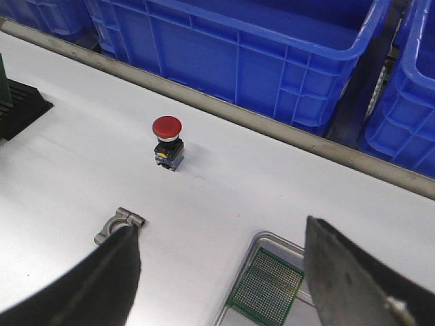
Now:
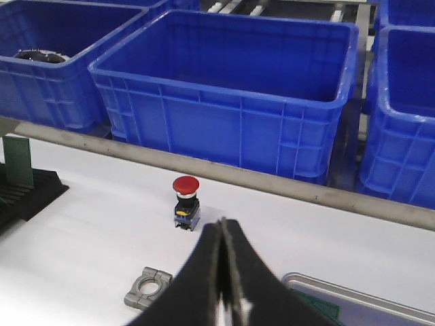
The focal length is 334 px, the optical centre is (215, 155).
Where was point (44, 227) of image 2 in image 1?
[24, 149]
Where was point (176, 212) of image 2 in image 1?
[156, 153]
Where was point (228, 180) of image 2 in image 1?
[222, 115]
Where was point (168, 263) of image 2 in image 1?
[142, 205]
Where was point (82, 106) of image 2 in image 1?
[66, 9]
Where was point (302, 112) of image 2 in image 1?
[308, 58]
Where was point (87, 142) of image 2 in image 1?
[75, 51]
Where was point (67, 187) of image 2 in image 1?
[51, 105]
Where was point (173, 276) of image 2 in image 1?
[145, 221]
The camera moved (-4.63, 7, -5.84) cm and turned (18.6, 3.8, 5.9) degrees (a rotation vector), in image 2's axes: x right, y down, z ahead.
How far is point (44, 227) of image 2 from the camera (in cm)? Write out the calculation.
Match in image 1: (24, 149)
Lens distortion: small
With the camera's turn undone = (24, 149) rotated by (-18.6, -3.8, -5.9) degrees = (-13, 287)
Disparity in y = 287 - 227 = 60 px
Pixels from centre = 287 - 155 = 132 px
Depth = (focal length * move down - pixels from centre * move ahead) / disparity = (334 * 7 - 132 * (-5.84)) / 60 = (2338 - (-770.88)) / 60 = 3108.88 / 60 = 51.8 cm
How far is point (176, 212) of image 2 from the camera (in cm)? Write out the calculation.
Match in image 1: (156, 153)
Lens distortion: small
With the camera's turn undone = (156, 153) rotated by (-18.6, -3.8, -5.9) degrees = (135, 274)
Disparity in y = 274 - 212 = 62 px
Pixels from centre = 274 - 155 = 119 px
Depth = (focal length * move down - pixels from centre * move ahead) / disparity = (334 * 7 - 119 * (-5.84)) / 62 = (2338 - (-694.96)) / 62 = 3032.96 / 62 = 48.9 cm
